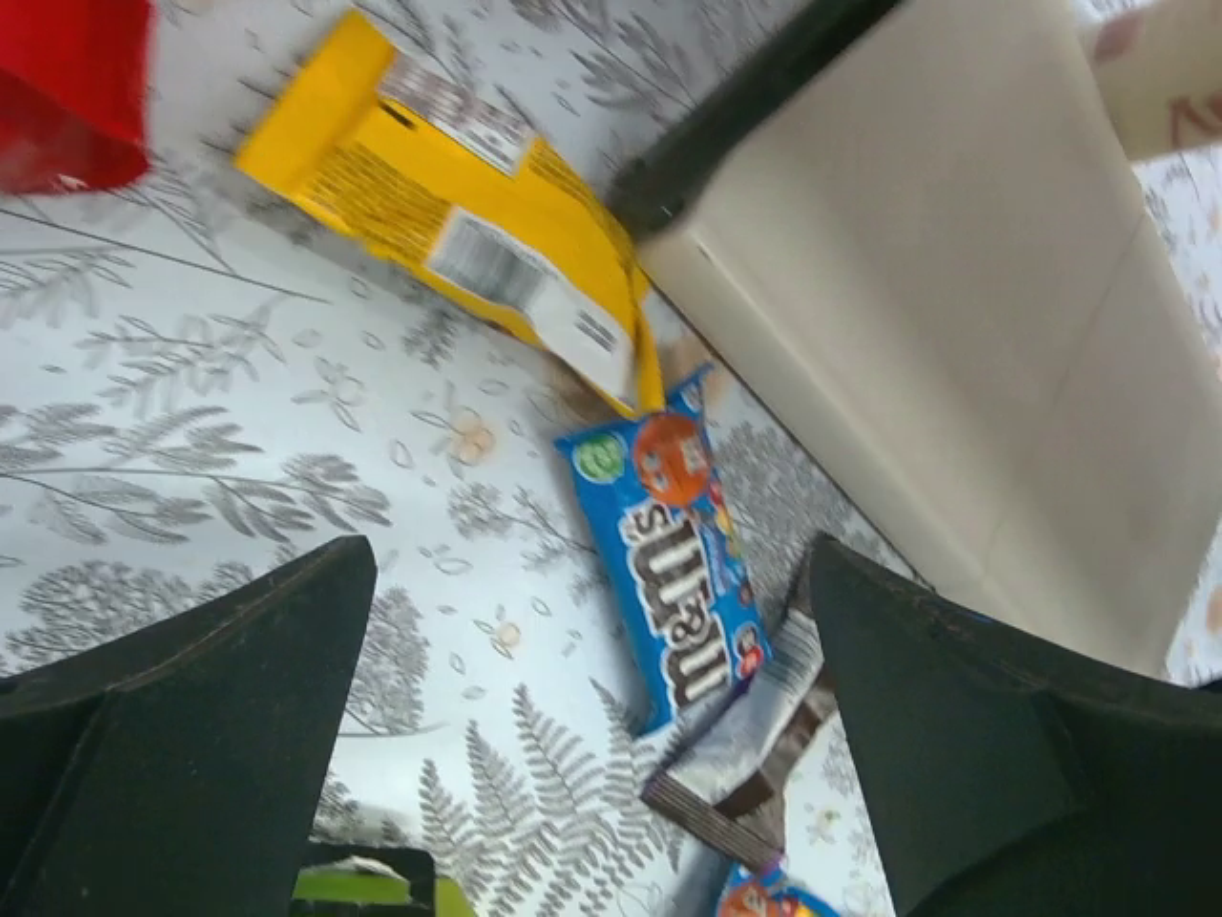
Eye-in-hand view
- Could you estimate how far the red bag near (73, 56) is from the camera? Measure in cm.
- I'd say 12.9 cm.
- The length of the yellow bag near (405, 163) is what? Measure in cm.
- 11.8 cm end to end.
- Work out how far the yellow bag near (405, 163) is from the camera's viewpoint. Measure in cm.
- Maybe 19.5 cm.
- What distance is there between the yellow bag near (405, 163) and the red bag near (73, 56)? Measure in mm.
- 78 mm or so.
